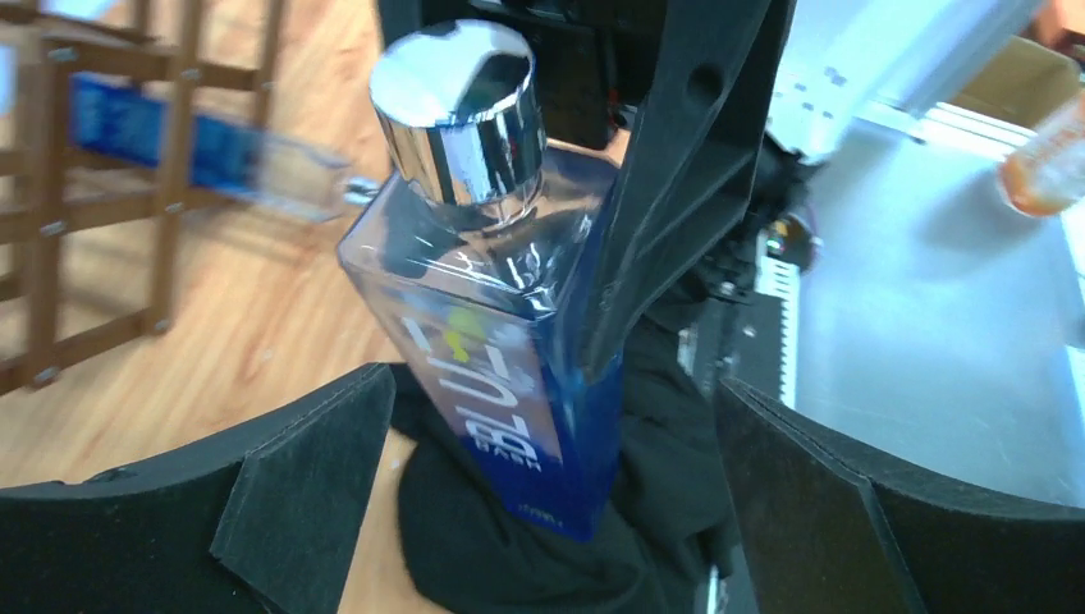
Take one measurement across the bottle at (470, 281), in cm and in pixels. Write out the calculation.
Physical size: about 6.1 cm
Endpoints: (354, 284), (589, 279)
Size in the image = sqrt((589 - 354)^2 + (284 - 279)^2) = 235 px
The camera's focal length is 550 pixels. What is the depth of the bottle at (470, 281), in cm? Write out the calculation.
Distance = focal length * physical size / size in the image = 550 * 6.1 / 235 = 14.3 cm
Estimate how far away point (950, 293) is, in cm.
64.8
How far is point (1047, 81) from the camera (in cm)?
147.5
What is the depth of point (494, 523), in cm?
41.8
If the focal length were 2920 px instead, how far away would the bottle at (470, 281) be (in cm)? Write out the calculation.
Distance = focal length * physical size / size in the image = 2920 * 6.1 / 235 = 75.8 cm
